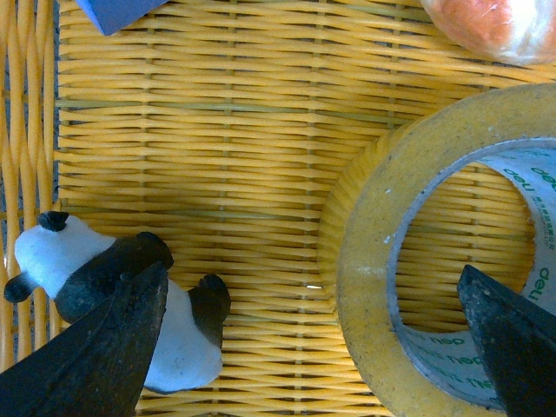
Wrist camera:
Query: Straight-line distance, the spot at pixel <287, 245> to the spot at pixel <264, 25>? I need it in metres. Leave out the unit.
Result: 0.091
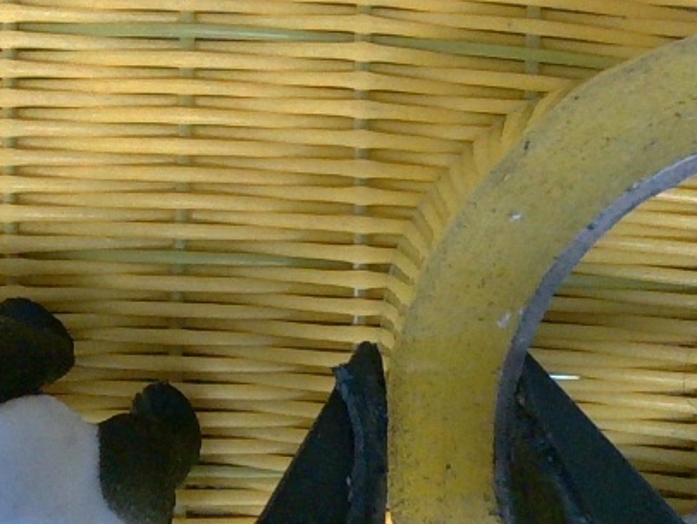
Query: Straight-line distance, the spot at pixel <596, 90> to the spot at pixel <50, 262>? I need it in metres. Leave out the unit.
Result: 0.107
